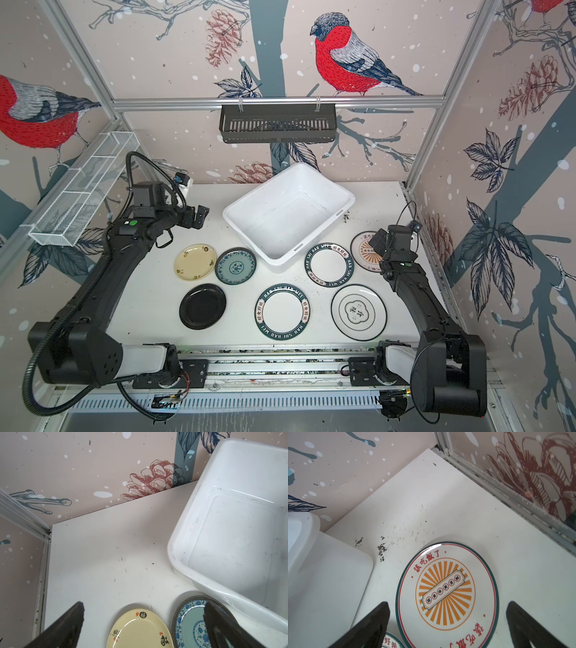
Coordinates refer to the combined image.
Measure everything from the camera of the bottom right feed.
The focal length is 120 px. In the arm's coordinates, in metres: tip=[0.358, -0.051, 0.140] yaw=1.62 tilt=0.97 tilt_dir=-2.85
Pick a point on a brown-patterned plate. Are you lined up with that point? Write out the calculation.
Brown-patterned plate: at (447, 581)
Going straight down, the gripper lands at: (471, 604)
Offset right in the image ≈ -0.042 m
Offset up in the image ≈ 0.037 m
Image right, in the arm's axes = (cos(yaw), sin(yaw)) = (cos(1.62), sin(1.62)) = (-0.049, 0.999)
Image up, in the arm's axes = (-sin(yaw), cos(yaw)) = (-0.999, -0.049)
Move = offset right × image right + offset up × image up = -0.042 × (-0.049, 0.999) + 0.037 × (-0.999, -0.049) = (-0.035, -0.044) m
New position = tip + move = (0.358, -0.051) + (-0.035, -0.044) = (0.323, -0.095) m
Distance to move = √((-0.035)² + (-0.044)²) = 0.056 m
Lined up (within 0.02 m)? 0.056 ≥ 0.02, so no
